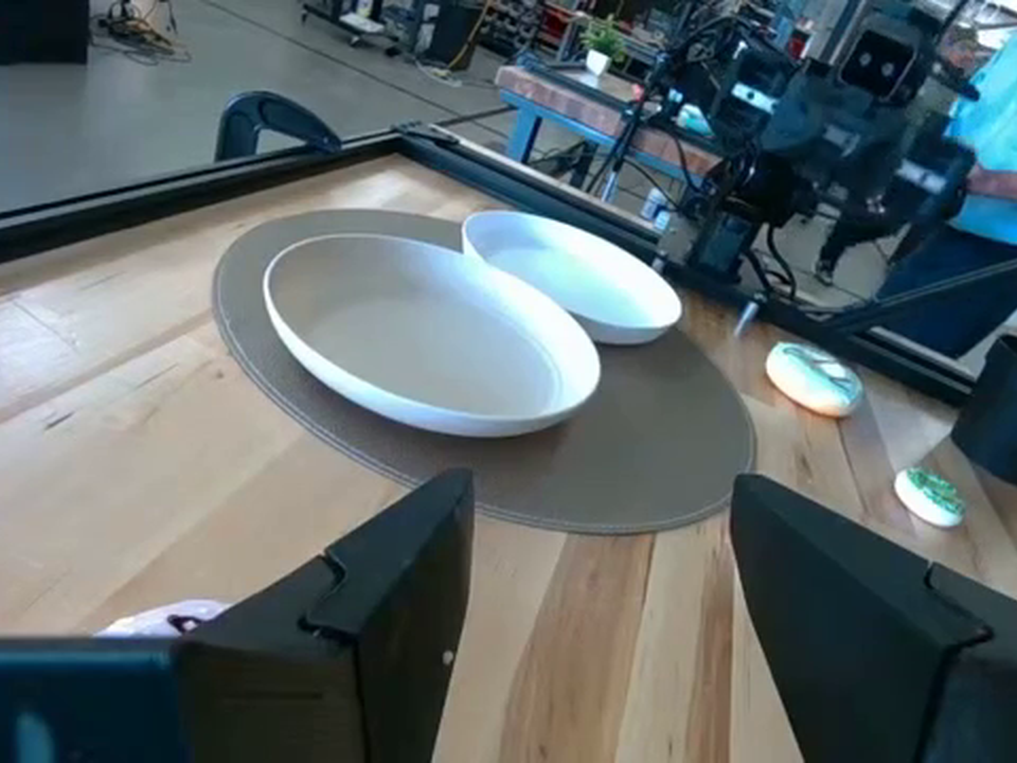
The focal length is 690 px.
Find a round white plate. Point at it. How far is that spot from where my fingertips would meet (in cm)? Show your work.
Where the fingertips would meet: at (619, 507), depth ≈ 11.0 cm
Round white plate: at (431, 338), depth ≈ 43.1 cm
Ahead = object depth - fingertip depth = 43.1 - 11.0 = 32.1 cm
Right of the fingertips ≈ -8.8 cm
Down from the fingertips ≈ -5.0 cm
Straight-line distance = √(ahead² + right² + down²) = √(32.1² + (-8.8)² + (-5.0)²) = 33.7 cm
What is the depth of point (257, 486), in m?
0.29
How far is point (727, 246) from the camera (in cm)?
71.5
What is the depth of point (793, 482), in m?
0.46
